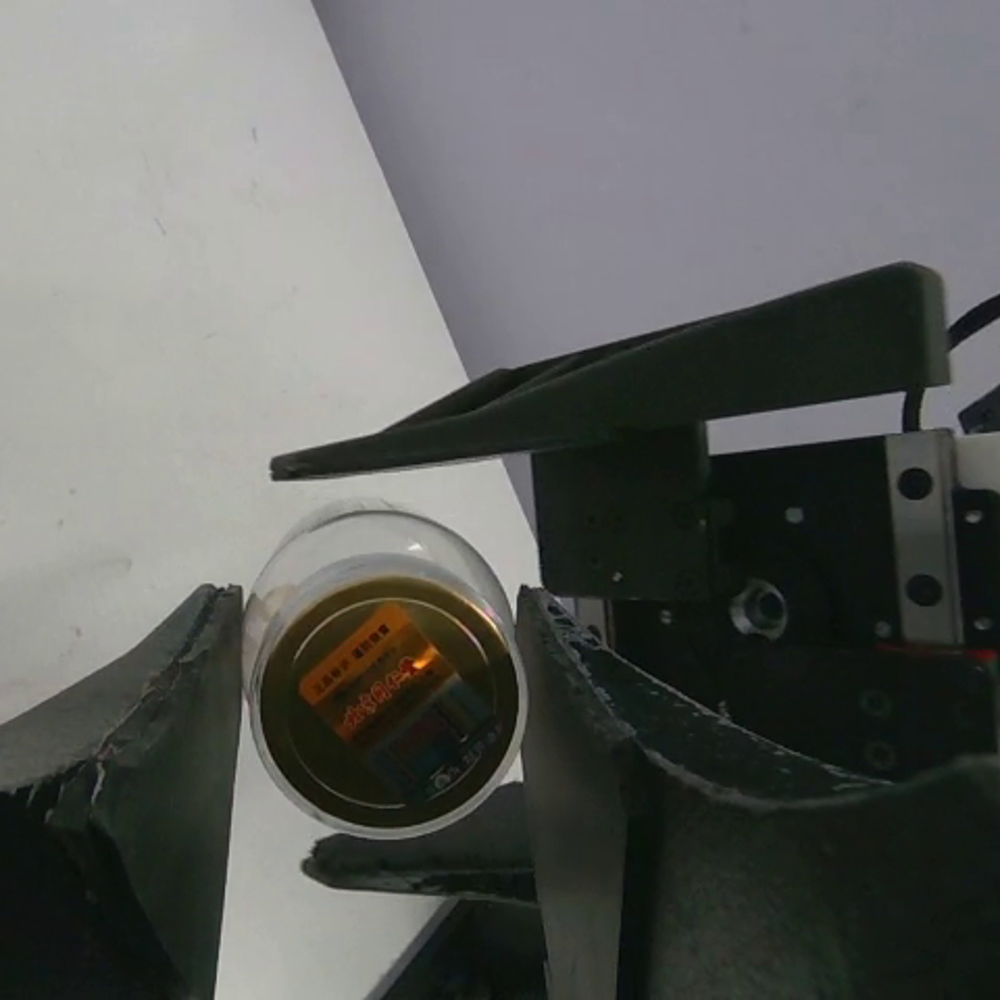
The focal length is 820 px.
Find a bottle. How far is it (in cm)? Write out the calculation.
Location: (386, 686)
Edges: (246, 693), (514, 644)
Span in the image = √((514 − 246)² + (693 − 644)²) = 272 px
Real span ≈ 3.8 cm
Depth = focal length × real span / span in the image = 820 × 3.8 / 272 = 11.5 cm
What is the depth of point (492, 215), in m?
0.70
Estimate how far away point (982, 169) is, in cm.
52.7
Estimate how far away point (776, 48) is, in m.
0.57
